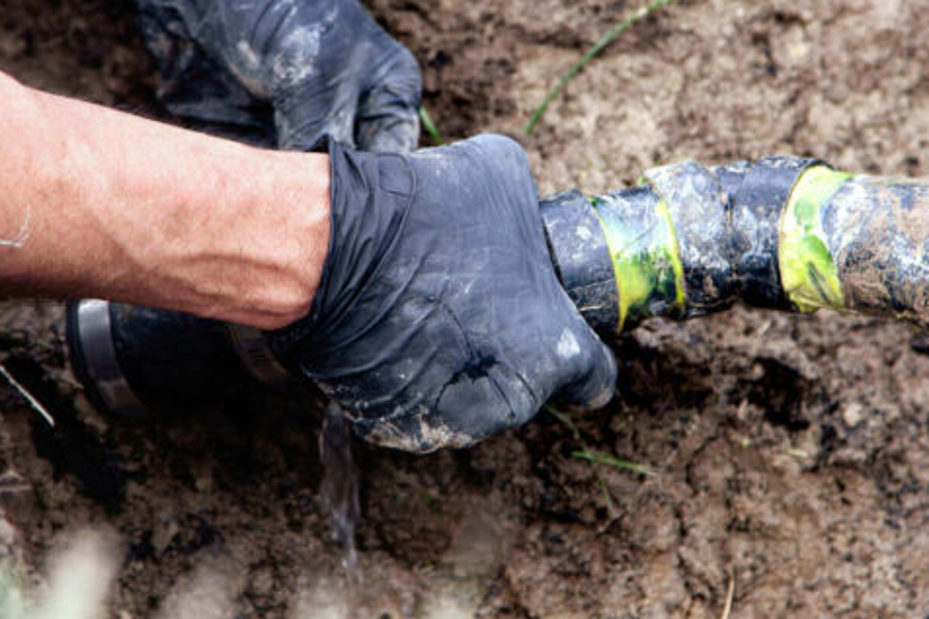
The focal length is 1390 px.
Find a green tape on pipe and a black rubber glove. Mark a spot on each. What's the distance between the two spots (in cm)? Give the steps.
Green tape on pipe: pixel (808, 243), depth ≈ 52.7 cm
Black rubber glove: pixel (444, 301), depth ≈ 51.1 cm
Offset across the image ≈ 13.9 cm
Depth offset = 52.7 - 51.1 = 1.6 cm
Total distance = √(offset across the image² + depth offset²) = √(13.9² + 1.6²) = 14.0 cm
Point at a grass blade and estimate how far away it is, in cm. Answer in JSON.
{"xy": [602, 47], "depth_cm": 64.5}
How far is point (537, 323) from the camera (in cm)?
51.3
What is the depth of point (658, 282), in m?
0.54
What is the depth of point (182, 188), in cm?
49.2
